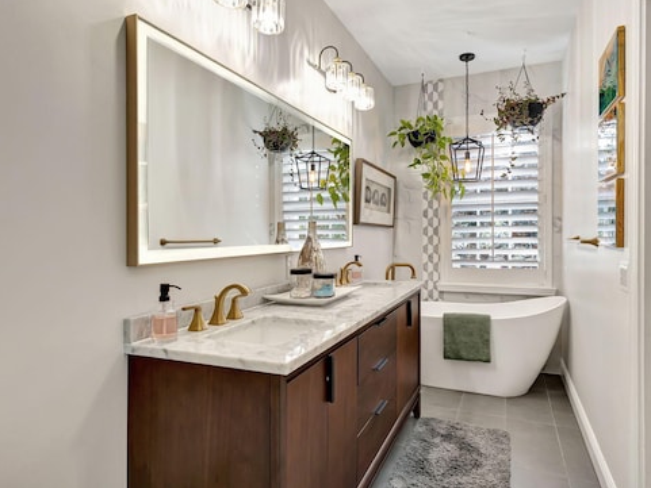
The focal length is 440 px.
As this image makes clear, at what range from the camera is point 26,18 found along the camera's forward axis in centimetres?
108

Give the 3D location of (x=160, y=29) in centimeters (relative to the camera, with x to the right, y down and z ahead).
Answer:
(-57, -74, 148)

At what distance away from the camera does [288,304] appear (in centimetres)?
214

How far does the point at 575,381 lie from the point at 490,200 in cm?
172

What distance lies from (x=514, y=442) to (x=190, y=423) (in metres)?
2.14

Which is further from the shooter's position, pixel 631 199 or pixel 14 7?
pixel 631 199

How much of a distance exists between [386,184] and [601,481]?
8.75ft

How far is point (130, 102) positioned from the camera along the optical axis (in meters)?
1.38

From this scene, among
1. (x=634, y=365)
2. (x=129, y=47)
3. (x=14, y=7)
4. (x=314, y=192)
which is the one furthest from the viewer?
(x=314, y=192)

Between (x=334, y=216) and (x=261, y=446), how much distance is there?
1.89 m

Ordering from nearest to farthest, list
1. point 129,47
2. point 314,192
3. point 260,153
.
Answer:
point 129,47, point 260,153, point 314,192

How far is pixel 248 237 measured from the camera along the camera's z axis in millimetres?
2049

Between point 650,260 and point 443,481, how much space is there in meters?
1.41

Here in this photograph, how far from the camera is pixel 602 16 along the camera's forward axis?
7.46 ft

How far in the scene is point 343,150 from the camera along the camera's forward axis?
3126mm

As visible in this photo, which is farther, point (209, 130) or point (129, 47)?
point (209, 130)

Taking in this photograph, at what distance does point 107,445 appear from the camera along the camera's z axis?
4.42ft

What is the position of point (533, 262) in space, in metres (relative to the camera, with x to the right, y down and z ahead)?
(1.91, 0.17, 4.06)

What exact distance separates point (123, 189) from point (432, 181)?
3.26 metres

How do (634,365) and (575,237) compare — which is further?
(575,237)

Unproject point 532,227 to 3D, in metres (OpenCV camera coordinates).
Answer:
(1.90, -0.15, 4.05)

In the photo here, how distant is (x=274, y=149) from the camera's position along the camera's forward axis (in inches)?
88.7

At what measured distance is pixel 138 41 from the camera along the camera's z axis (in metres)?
1.37
